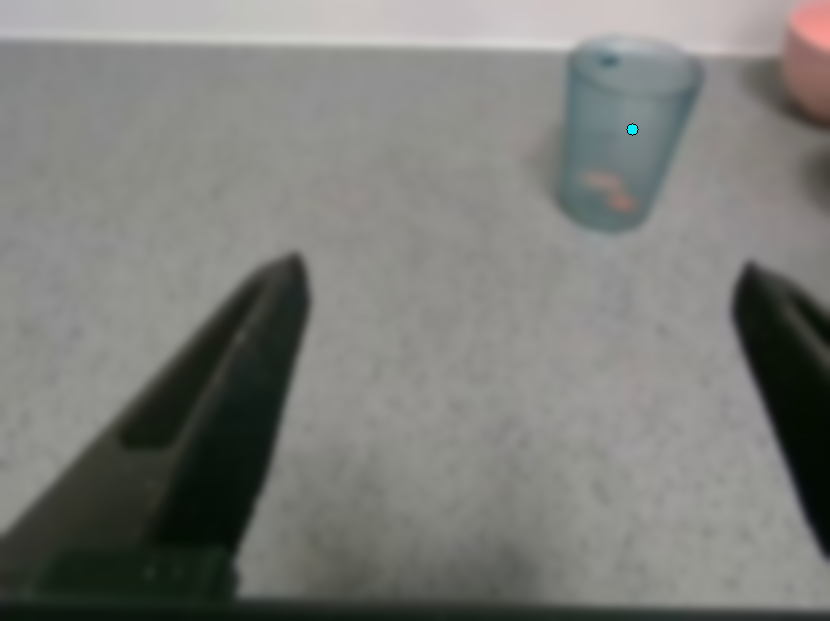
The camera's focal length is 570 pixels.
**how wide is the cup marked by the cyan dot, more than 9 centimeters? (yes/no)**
no

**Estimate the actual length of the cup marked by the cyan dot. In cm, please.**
~13.1 centimeters

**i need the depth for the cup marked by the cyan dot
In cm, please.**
~34.7 centimeters

